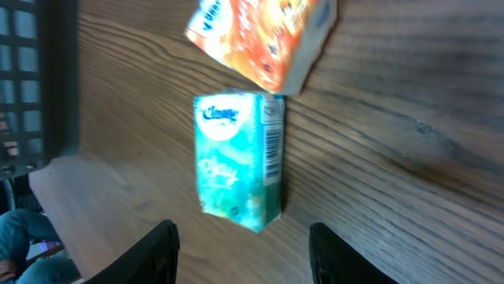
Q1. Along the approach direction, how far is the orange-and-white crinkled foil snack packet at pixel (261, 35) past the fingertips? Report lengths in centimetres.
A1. 5 centimetres

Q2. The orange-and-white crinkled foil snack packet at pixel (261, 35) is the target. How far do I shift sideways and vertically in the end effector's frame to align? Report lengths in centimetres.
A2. right by 1 centimetre and up by 7 centimetres

